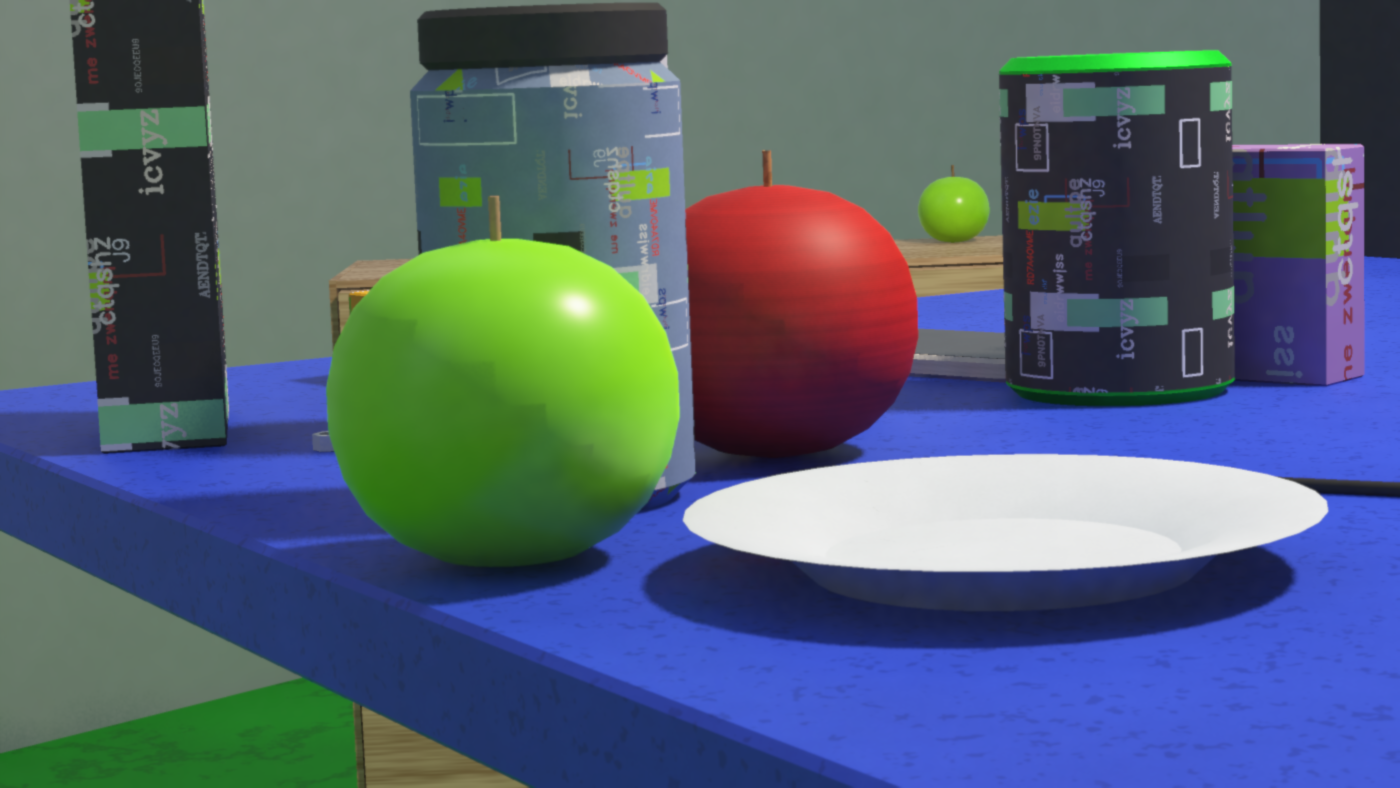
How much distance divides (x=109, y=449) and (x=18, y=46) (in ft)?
8.55

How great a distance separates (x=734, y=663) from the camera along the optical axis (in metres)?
0.48

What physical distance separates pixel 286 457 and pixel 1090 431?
0.24 metres

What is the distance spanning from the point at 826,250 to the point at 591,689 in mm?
238

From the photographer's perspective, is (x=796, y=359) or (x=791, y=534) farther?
(x=796, y=359)

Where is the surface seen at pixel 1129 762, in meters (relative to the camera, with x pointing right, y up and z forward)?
(0.069, -0.059, 0.408)

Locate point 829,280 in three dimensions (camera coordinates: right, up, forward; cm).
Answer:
(3.5, 3.1, 68.9)

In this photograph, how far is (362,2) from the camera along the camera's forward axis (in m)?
3.65

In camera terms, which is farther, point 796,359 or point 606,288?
point 796,359

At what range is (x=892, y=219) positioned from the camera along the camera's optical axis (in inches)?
178.46

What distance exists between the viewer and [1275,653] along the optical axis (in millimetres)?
476

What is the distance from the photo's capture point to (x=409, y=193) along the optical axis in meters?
3.73

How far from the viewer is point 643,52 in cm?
63.7

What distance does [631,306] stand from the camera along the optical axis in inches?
22.43

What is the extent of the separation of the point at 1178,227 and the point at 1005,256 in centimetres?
6.0

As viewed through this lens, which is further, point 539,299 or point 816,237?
point 816,237

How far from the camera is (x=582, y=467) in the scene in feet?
1.82

